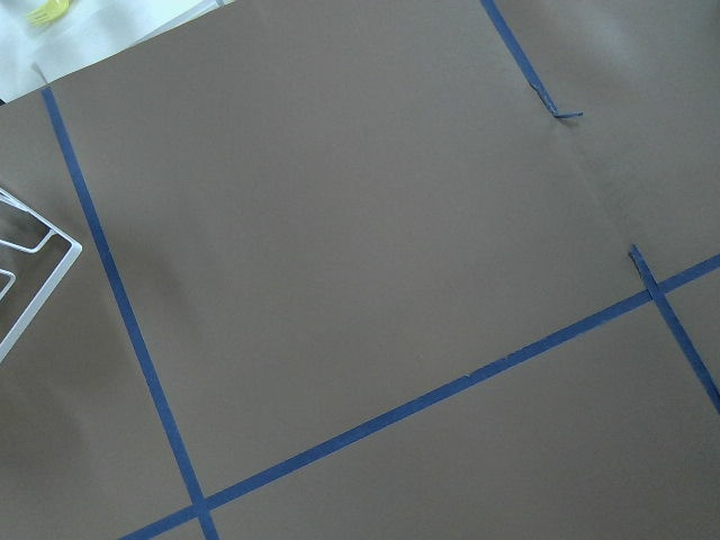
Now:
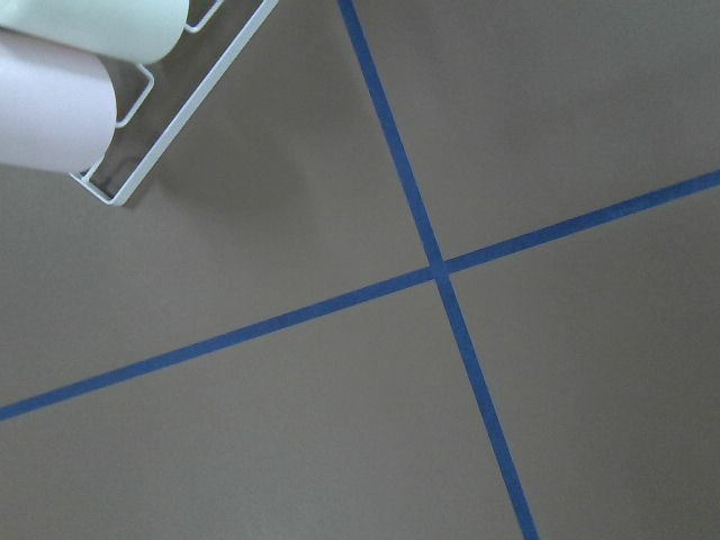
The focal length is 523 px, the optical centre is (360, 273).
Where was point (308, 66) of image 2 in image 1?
[85, 335]
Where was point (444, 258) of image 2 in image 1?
[205, 495]
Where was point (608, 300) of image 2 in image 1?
[346, 522]
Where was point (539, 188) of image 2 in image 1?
[281, 426]
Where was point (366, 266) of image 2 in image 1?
[137, 509]
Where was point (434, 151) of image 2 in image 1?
[192, 400]
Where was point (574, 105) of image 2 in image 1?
[303, 353]
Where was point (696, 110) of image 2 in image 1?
[400, 350]
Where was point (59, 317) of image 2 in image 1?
out of view
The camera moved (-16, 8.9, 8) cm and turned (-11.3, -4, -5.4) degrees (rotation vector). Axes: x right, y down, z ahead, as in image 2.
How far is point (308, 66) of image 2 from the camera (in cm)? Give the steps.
Match in image 1: (85, 335)
Lens distortion: small
With the camera's turn undone = (85, 335) rotated by (11.3, 4, 5.4) degrees = (130, 208)
Disparity in x = 130 - 308 = -178 px
Pixels from centre = 130 - 360 = -230 px
Depth = (focal length * move right - pixels from centre * move ahead) / disparity = (523 * (-16) - (-230) * 8) / (-178) = (-8368 - (-1840)) / (-178) = -6528 / (-178) = 36.7 cm
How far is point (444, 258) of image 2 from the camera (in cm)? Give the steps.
Match in image 1: (205, 495)
Lens distortion: small
With the camera's turn undone = (205, 495) rotated by (11.3, 4, 5.4) degrees = (238, 366)
Disparity in x = 238 - 444 = -206 px
Pixels from centre = 238 - 360 = -122 px
Depth = (focal length * move right - pixels from centre * move ahead) / disparity = (523 * (-16) - (-122) * 8) / (-206) = (-8368 - (-976)) / (-206) = -7392 / (-206) = 35.9 cm
